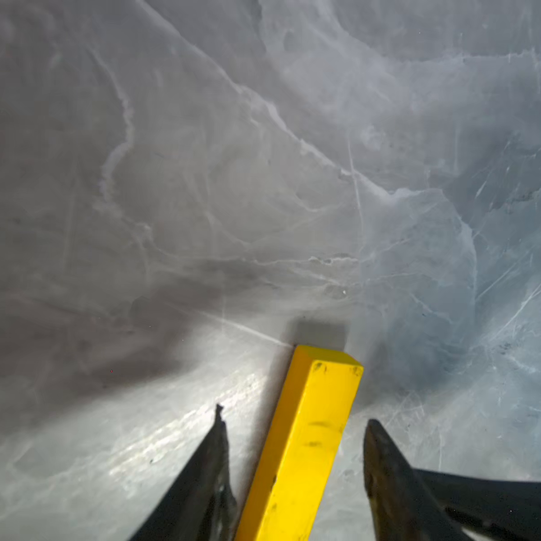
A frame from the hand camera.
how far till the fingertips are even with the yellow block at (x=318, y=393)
I'd say 3 centimeters.

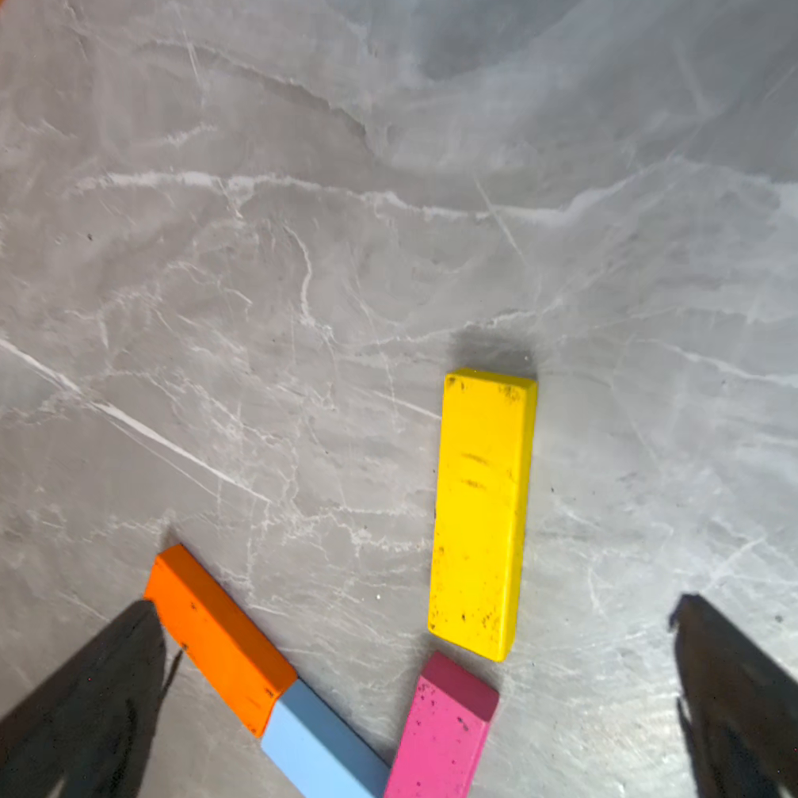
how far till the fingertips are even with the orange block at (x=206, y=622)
I'd say 10 centimeters.

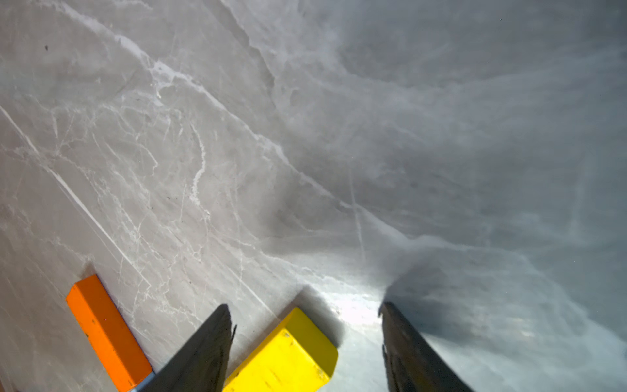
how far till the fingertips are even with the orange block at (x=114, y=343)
I'd say 4 centimeters.

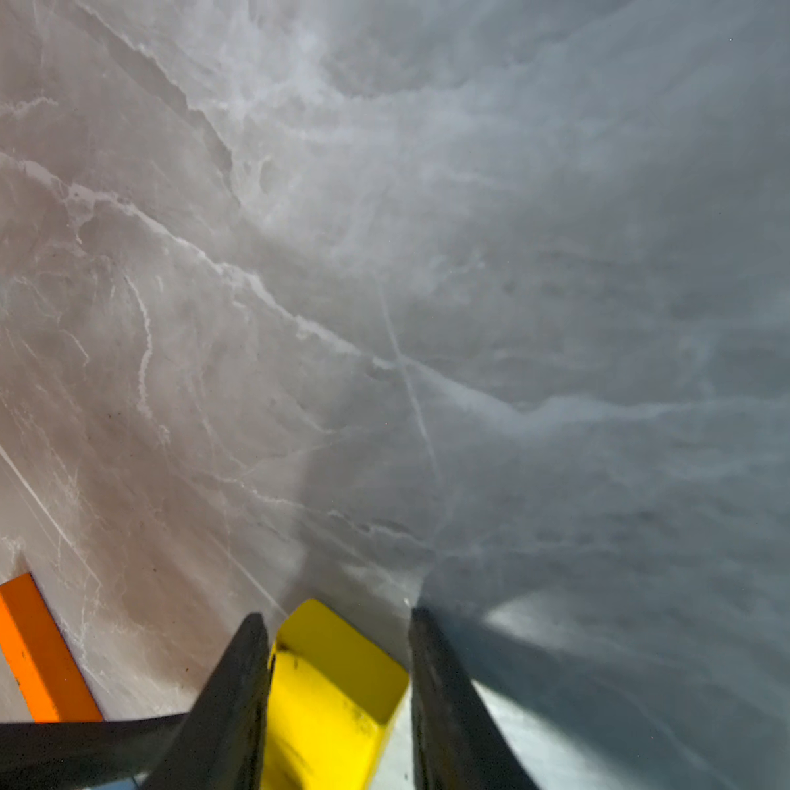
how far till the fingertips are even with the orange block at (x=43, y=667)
I'd say 6 centimeters.

